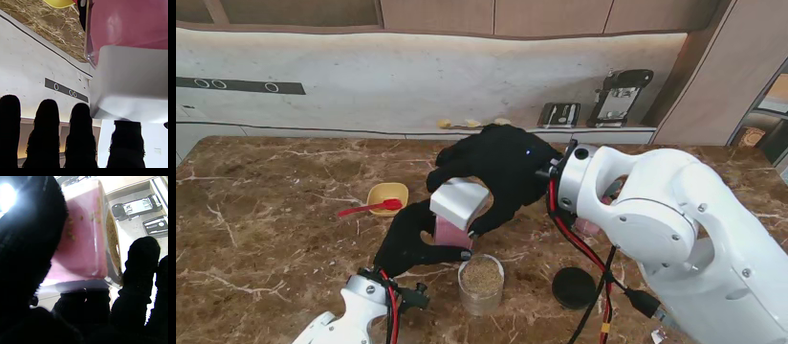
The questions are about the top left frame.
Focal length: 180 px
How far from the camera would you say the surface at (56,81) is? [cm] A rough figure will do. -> 75 centimeters from the camera.
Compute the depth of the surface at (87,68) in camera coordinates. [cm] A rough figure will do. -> The camera is 106 centimeters from the surface at (87,68).
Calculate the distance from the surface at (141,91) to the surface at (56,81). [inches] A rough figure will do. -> roughly 27 inches
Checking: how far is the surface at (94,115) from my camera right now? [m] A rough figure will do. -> It's about 0.12 meters away.
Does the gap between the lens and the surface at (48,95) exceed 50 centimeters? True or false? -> True.
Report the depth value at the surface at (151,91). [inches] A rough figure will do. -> The surface at (151,91) sits about 3 inches away.
